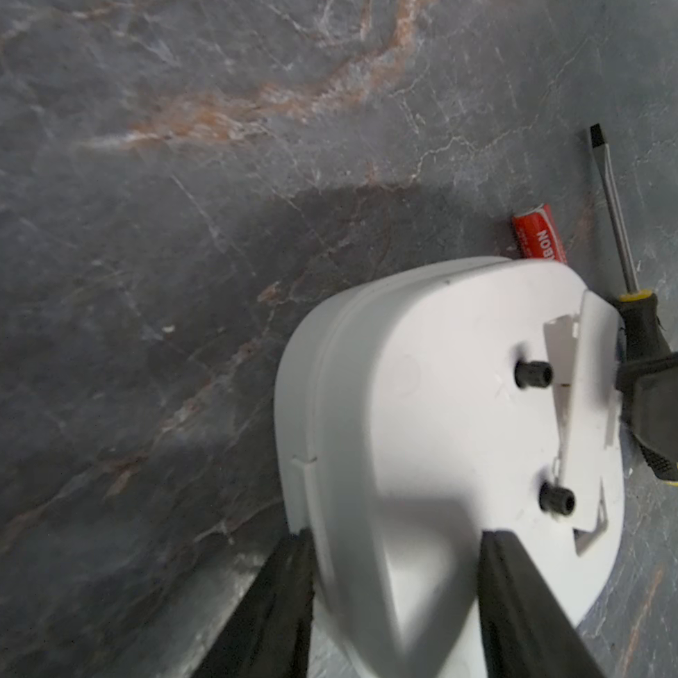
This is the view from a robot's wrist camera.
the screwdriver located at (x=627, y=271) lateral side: Right.
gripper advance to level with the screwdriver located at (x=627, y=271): 13.8 centimetres.
